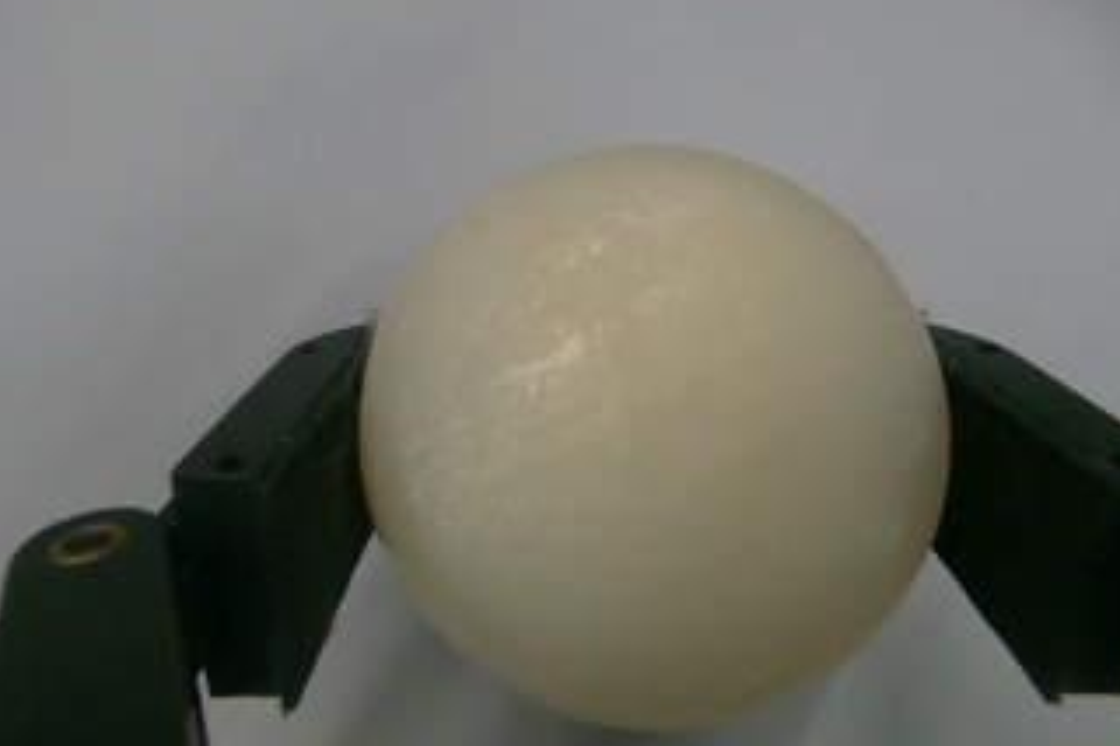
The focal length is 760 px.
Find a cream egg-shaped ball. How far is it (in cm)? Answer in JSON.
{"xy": [656, 408], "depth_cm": 7.1}
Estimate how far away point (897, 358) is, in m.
0.08
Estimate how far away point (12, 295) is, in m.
0.14
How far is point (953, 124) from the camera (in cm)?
15.0
